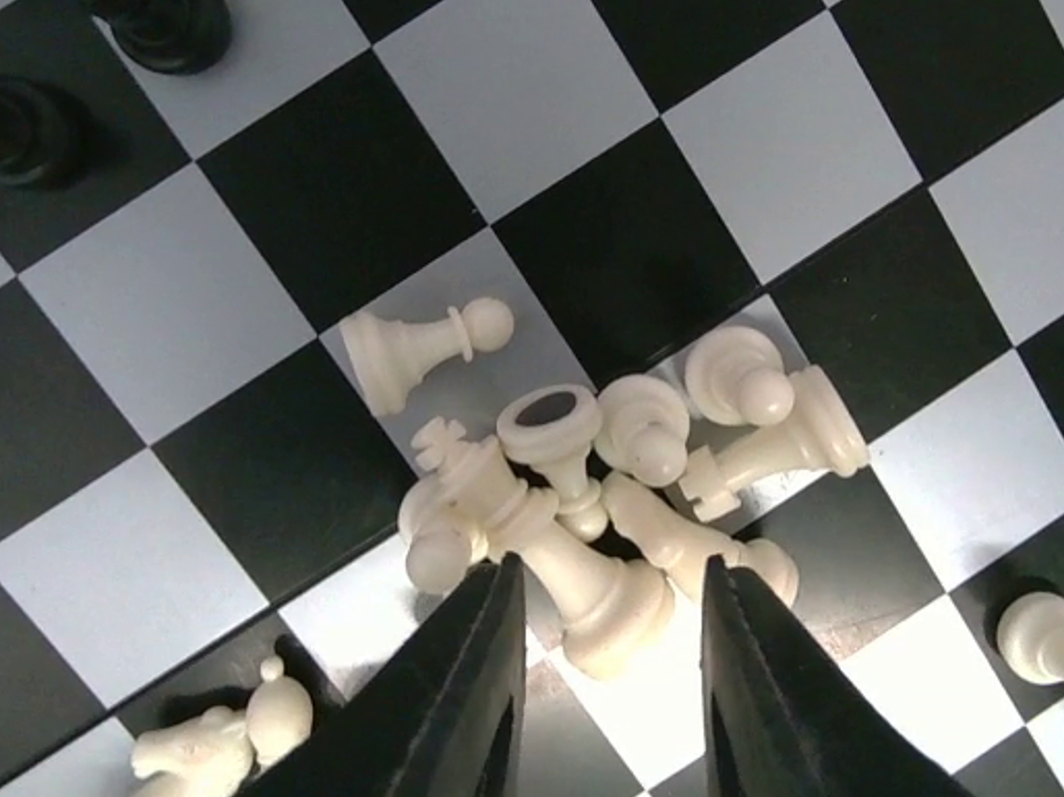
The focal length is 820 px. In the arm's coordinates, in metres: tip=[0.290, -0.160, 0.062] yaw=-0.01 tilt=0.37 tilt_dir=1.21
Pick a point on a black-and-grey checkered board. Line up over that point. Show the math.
Black-and-grey checkered board: pixel (905, 96)
Spot straight below the gripper: (594, 530)
Gap right in the image ≈ 0.051 m
Gap up in the image ≈ 0.067 m
Image right, in the arm's axes = (cos(yaw), sin(yaw)) = (cos(-0.01), sin(-0.01)) = (1.000, -0.010)
Image up, in the arm's axes = (-sin(yaw), cos(yaw)) = (0.010, 1.000)
Move = gap right × image right + gap up × image up = 0.051 × (1.000, -0.010) + 0.067 × (0.010, 1.000) = (0.052, 0.066) m
New position = tip + move = (0.290, -0.160) + (0.052, 0.066) = (0.342, -0.094) m
Distance to move = √(0.052² + 0.066²) = 0.084 m
Lined up to begin with (within 0.02 m)? 0.084 ≥ 0.02, so no
